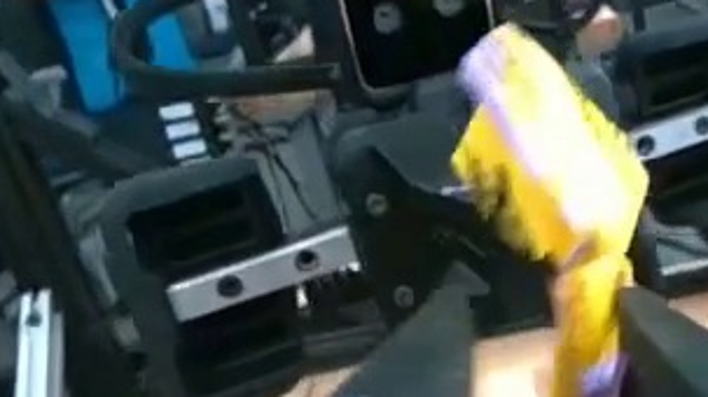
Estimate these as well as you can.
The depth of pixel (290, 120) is 63.5 inches.
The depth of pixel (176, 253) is 7.9 inches.
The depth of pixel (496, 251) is 6.6 inches.
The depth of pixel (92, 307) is 21.6 inches.
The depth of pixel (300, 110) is 62.6 inches.
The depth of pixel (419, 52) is 8.3 inches.
